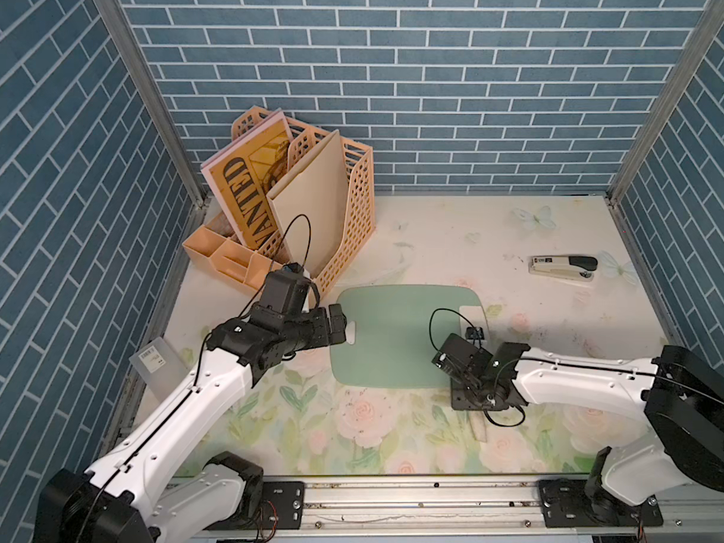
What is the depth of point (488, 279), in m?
1.060
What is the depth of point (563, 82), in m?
1.009
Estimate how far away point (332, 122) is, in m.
1.086
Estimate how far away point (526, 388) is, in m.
0.591
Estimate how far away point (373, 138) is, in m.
1.126
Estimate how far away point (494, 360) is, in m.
0.648
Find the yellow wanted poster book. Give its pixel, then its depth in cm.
(241, 173), 92.4 cm
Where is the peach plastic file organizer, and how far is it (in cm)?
(254, 116), 104.8 cm
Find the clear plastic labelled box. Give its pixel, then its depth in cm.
(150, 362), 89.3 cm
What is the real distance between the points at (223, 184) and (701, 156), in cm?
101.0
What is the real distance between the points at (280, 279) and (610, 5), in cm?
83.4
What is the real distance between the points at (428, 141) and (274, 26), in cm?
44.7
